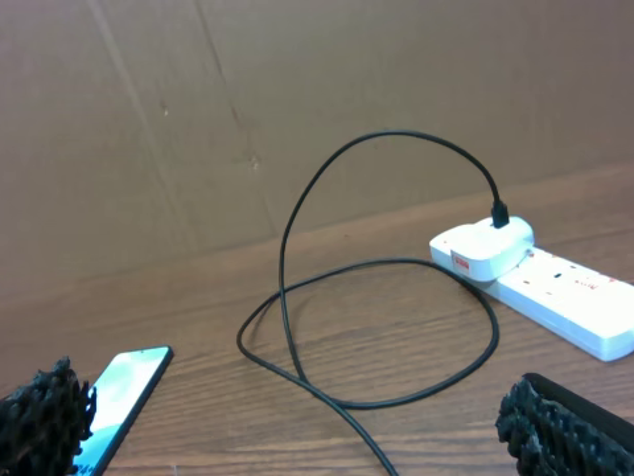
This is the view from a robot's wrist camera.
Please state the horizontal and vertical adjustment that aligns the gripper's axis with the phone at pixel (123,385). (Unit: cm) Left 18.6 cm; down 24.2 cm.
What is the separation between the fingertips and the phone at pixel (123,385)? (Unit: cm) About 39.7 cm.
